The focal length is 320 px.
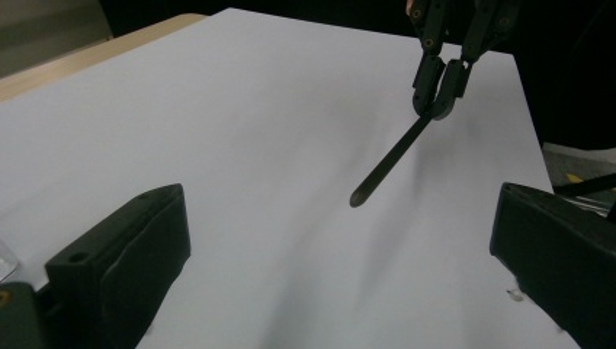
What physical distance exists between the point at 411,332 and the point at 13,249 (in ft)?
0.769

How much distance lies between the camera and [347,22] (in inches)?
44.27

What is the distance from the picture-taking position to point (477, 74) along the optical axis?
16.81 inches

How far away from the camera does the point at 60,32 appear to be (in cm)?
141.6

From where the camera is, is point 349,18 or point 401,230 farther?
point 349,18

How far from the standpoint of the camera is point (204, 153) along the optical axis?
267 millimetres

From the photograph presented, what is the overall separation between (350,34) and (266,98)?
10.05 inches

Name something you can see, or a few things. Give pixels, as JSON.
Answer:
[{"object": "rod", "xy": [390, 163]}]

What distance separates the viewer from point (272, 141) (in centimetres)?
28.6

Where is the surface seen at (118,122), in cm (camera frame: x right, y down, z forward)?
(-17.7, -4.8, 29.2)

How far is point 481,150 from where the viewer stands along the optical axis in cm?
29.7

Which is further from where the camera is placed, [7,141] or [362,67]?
[362,67]

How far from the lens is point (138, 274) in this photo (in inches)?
2.60

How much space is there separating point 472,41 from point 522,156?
151 mm

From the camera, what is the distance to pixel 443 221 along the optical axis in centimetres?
22.7

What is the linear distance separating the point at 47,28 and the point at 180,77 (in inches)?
58.84

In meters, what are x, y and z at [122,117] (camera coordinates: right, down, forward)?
(-0.177, -0.055, 0.299)

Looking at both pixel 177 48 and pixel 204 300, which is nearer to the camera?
pixel 204 300
